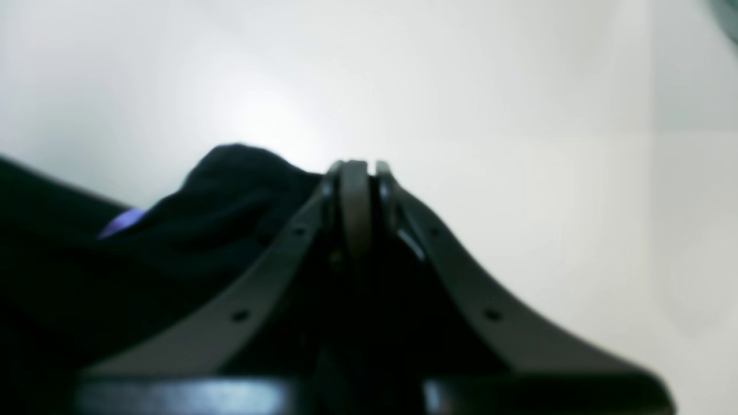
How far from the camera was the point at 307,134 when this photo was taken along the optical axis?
0.763ft

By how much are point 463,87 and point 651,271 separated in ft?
0.618

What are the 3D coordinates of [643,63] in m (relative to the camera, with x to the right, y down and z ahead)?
(0.243, -0.129, 0.278)

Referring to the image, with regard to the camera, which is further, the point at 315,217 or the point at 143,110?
the point at 143,110

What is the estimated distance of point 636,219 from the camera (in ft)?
0.740

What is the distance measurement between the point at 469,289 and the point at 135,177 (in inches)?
9.32

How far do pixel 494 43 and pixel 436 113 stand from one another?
94 millimetres

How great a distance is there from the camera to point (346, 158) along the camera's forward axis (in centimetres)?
22.7

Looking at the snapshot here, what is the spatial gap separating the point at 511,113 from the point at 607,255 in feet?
0.405

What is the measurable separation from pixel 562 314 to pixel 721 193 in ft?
0.558

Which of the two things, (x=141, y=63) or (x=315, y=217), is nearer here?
(x=315, y=217)

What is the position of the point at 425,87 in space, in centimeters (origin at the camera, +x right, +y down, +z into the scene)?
(4.5, -9.6, 25.4)

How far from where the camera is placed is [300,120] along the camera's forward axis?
23.6 cm

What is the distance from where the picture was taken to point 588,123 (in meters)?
0.252

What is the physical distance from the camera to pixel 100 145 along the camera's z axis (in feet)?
0.721

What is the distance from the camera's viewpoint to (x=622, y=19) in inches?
11.61

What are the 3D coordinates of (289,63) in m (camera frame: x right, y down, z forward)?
(-0.065, -0.116, 0.253)

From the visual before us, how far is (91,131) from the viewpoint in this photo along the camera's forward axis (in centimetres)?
22.3

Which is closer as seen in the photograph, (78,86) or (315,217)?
(315,217)

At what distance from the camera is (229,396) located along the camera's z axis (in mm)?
38

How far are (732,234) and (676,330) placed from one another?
0.092 metres
